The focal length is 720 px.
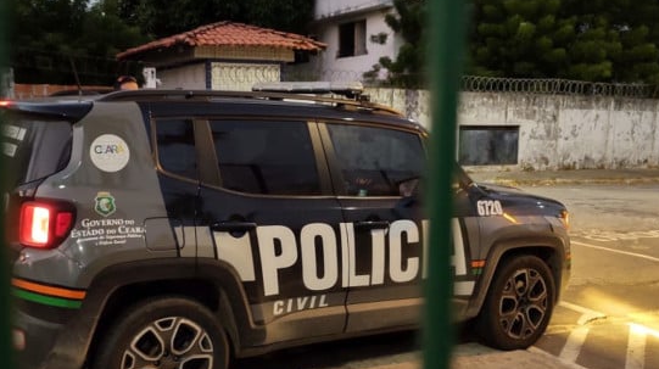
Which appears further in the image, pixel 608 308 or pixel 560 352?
pixel 608 308

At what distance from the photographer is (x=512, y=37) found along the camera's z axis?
869 inches

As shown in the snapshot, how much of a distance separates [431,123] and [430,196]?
4.0 inches

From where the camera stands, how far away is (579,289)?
756 centimetres

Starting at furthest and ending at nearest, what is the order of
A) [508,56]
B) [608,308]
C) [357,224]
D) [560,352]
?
1. [508,56]
2. [608,308]
3. [560,352]
4. [357,224]

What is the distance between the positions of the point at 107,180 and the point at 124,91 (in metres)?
0.60

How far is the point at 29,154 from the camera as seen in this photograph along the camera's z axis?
368cm

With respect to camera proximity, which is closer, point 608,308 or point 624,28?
point 608,308

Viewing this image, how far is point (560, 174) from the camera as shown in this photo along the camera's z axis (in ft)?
68.6

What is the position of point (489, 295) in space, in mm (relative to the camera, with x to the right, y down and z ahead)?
(1120, 781, 5125)

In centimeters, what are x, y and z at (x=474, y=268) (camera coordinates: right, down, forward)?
(96, 56, 485)

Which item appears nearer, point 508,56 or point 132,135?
point 132,135

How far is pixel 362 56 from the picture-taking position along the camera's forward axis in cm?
2596

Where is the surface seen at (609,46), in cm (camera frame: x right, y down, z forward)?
(863, -424, 2302)

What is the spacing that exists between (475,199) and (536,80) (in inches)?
664

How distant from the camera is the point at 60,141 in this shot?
366 cm

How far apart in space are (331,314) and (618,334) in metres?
2.88

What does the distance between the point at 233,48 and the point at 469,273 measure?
12.3 m

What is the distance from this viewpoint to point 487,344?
526cm

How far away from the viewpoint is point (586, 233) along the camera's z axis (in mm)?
11076

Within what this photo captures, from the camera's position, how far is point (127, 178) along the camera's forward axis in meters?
3.71

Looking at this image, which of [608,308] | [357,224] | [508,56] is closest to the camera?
[357,224]

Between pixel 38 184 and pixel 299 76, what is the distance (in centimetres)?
2410
